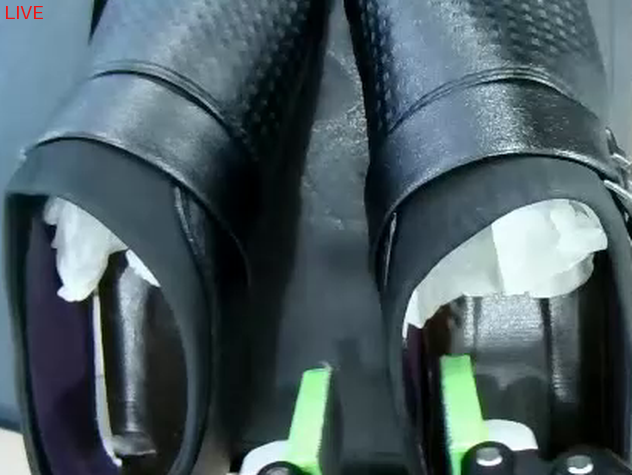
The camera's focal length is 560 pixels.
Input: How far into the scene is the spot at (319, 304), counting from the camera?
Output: 22.0 cm
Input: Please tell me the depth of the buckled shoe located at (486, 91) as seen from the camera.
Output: 13.0 cm
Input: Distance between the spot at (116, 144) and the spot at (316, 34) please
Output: 9.8 cm
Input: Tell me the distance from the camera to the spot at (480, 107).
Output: 12.8 cm
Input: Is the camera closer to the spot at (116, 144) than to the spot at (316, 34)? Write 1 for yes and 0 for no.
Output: 1
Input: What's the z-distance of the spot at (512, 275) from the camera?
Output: 13.9 cm
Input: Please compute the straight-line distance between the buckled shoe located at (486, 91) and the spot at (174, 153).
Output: 8.0 cm
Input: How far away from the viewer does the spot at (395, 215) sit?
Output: 13.1 cm
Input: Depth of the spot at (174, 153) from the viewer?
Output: 14.0 cm
